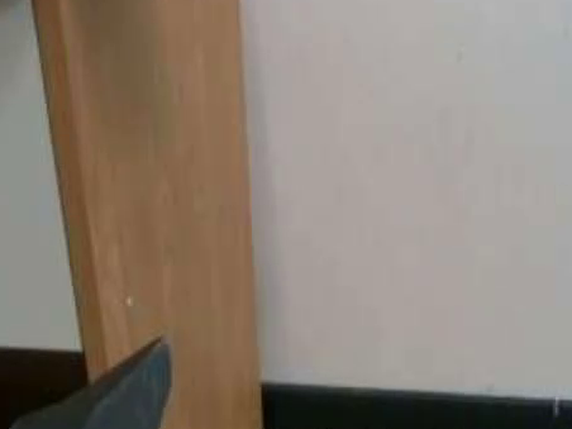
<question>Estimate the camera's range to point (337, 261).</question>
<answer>Approx. 72.2 centimetres.</answer>
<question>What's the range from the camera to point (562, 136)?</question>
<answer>Approx. 64.5 centimetres.</answer>
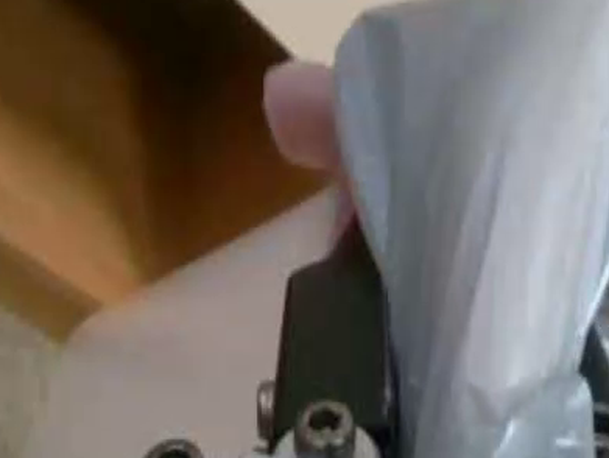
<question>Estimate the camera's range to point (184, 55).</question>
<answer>Approx. 72.2 centimetres.</answer>
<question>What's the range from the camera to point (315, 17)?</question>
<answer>Approx. 40.6 centimetres.</answer>
